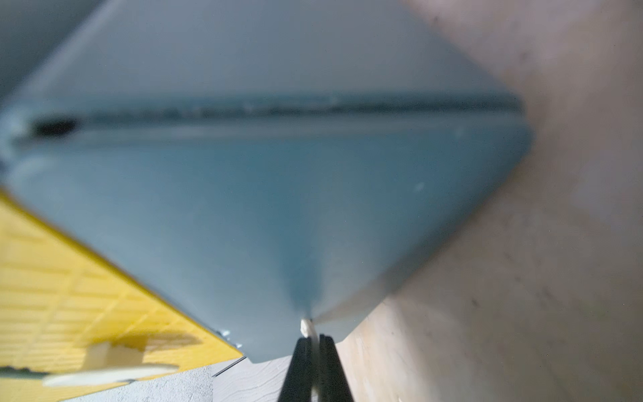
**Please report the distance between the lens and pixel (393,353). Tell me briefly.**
Its depth is about 10.0 cm.

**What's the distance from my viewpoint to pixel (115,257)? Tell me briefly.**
I'd estimate 4.8 cm.

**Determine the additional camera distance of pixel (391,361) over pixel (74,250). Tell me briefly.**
5.9 cm more distance.

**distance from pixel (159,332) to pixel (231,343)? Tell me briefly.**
Approximately 4.4 cm.

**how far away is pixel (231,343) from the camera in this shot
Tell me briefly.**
Maybe 11.8 cm.

